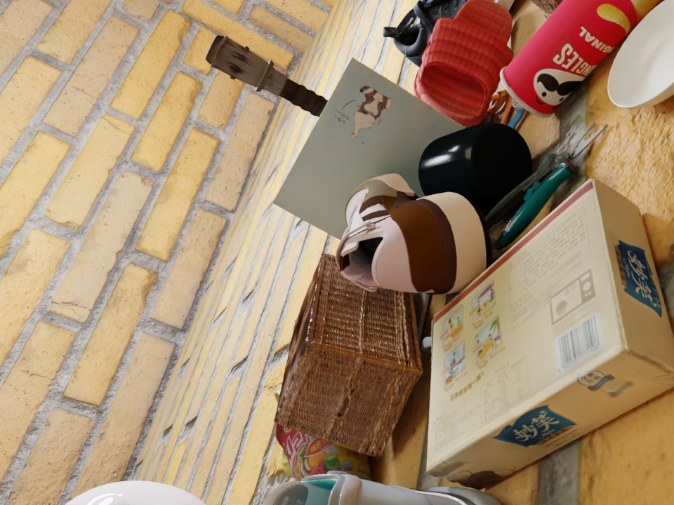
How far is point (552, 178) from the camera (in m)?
0.583
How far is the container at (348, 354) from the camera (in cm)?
68.8
